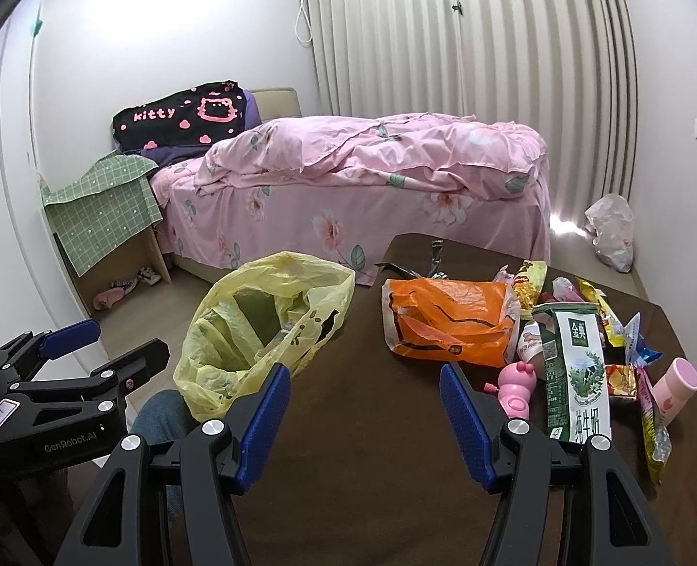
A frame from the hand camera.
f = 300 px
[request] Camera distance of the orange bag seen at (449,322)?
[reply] 11.2 inches
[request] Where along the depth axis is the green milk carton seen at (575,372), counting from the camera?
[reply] 7.3 inches
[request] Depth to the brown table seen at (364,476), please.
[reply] 7.5 inches
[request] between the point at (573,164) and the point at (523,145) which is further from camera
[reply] the point at (573,164)
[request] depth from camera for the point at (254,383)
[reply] 10.2 inches
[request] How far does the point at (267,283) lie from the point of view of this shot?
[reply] 17.2 inches
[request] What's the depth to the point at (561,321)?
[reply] 8.3 inches
